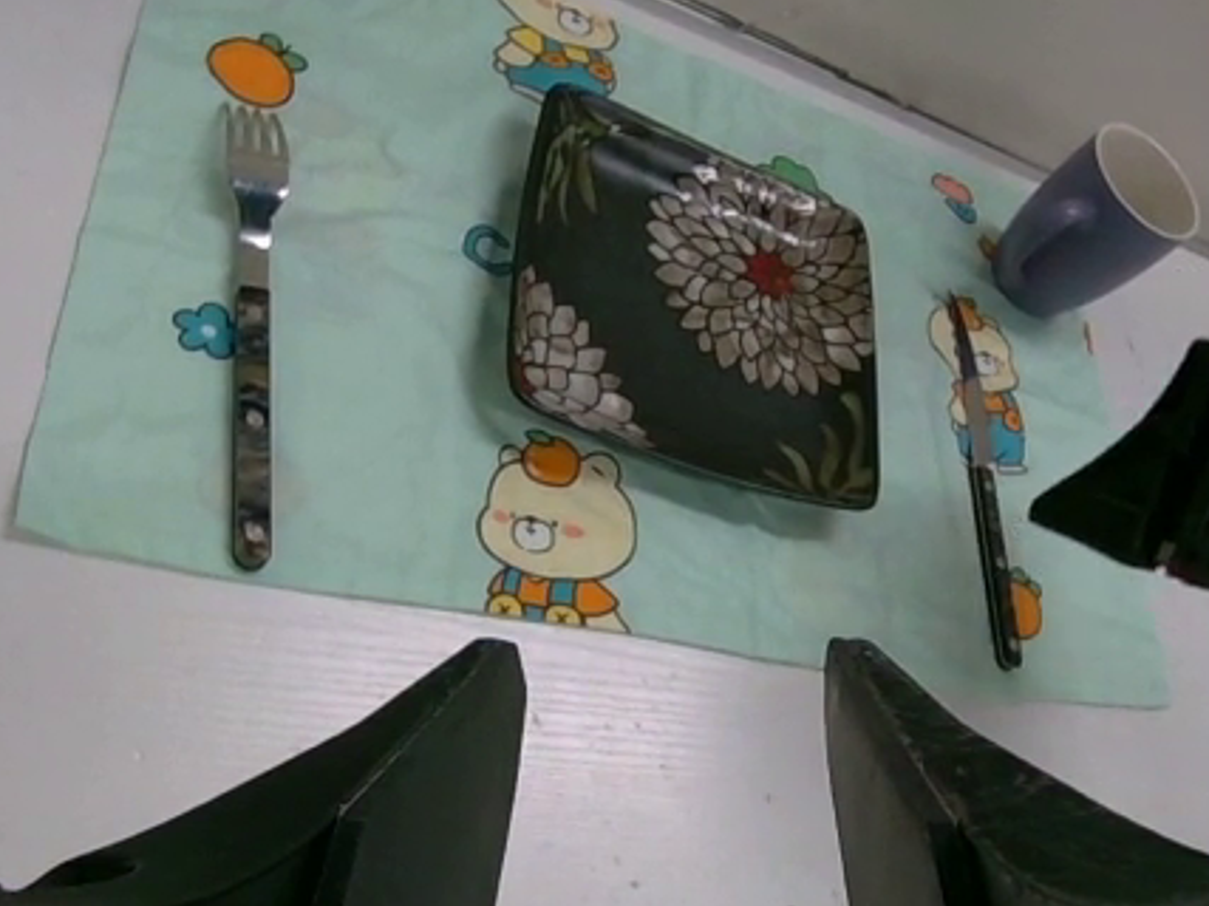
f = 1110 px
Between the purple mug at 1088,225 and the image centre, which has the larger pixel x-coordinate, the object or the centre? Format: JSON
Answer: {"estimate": "the object"}
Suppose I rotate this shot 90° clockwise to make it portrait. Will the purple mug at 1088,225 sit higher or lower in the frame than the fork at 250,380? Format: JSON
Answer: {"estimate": "lower"}
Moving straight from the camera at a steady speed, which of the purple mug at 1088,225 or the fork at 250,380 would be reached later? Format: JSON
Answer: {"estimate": "the purple mug"}
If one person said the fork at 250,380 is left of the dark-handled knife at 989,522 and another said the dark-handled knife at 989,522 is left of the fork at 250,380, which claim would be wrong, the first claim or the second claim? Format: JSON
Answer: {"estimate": "the second claim"}
